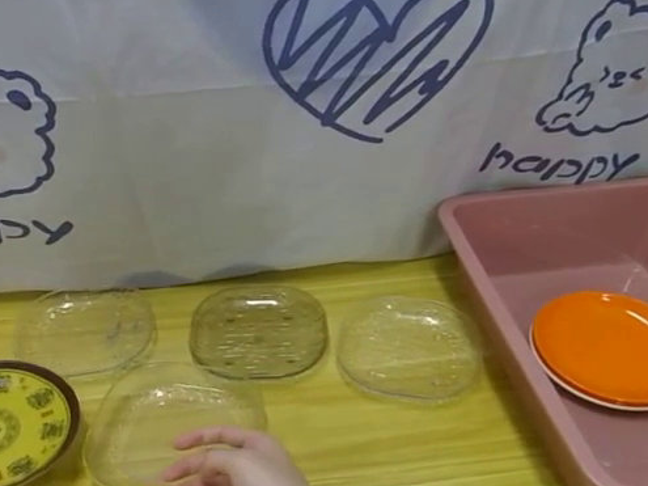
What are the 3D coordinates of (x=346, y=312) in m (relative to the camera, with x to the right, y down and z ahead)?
(0.024, 0.085, 0.713)

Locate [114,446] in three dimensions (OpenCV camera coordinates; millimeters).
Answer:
(-190, 206, 579)

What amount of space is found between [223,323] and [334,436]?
18.8 centimetres

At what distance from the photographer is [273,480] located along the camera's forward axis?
1.387ft

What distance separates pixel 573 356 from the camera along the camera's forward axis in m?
0.658

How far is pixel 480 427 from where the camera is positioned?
0.620 metres

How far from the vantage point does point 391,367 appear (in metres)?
0.669

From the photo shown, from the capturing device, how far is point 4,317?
0.706 meters

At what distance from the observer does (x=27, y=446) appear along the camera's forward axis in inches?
20.85

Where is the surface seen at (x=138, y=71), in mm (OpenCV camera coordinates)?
(-148, -151, 522)

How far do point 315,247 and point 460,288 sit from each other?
0.574 ft

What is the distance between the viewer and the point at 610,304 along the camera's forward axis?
0.674m

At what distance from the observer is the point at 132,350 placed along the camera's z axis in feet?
2.211

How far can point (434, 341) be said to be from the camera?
694mm
